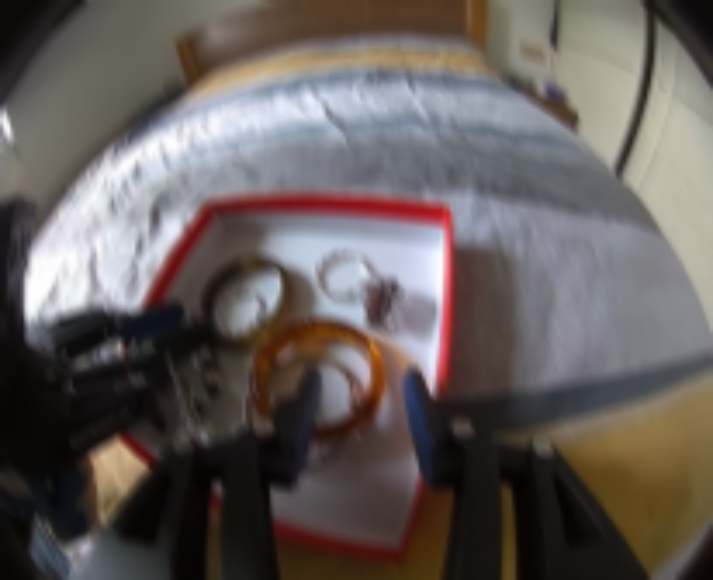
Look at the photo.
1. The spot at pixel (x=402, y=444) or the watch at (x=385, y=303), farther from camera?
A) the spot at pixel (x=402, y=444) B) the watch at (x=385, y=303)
B
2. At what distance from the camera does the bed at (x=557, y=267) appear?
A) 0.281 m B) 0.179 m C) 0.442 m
B
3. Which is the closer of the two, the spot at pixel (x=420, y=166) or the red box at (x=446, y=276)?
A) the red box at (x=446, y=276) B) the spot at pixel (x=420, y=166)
A
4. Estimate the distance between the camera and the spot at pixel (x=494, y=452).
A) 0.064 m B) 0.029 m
A
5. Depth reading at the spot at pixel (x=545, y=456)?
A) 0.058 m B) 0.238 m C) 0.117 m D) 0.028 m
A
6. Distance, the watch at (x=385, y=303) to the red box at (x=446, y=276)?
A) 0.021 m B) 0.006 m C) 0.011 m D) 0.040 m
D
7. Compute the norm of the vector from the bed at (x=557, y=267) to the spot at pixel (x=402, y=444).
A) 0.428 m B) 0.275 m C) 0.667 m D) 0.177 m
D
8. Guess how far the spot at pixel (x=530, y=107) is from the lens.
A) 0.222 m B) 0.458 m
B
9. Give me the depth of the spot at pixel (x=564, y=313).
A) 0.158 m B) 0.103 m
A
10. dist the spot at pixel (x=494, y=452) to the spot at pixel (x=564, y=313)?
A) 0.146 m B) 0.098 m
A
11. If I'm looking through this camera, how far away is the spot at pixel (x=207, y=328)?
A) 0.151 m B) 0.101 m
A
